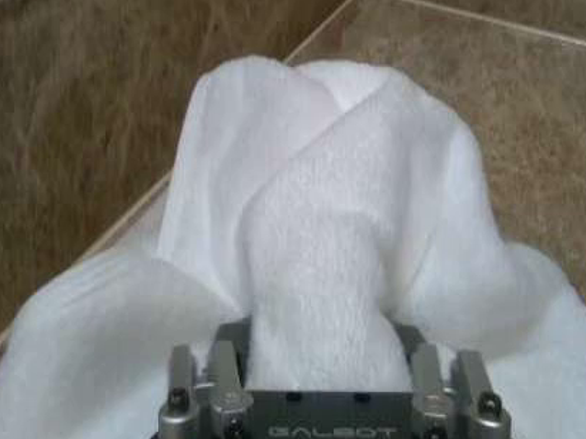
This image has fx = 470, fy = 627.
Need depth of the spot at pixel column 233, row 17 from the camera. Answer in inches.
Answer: 13.6
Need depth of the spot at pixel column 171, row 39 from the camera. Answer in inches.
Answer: 12.1
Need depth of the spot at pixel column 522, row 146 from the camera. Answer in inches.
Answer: 12.6
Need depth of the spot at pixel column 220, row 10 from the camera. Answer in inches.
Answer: 13.1
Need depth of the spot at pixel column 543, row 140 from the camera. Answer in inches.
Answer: 12.8
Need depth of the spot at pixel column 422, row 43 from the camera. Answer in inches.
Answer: 16.7
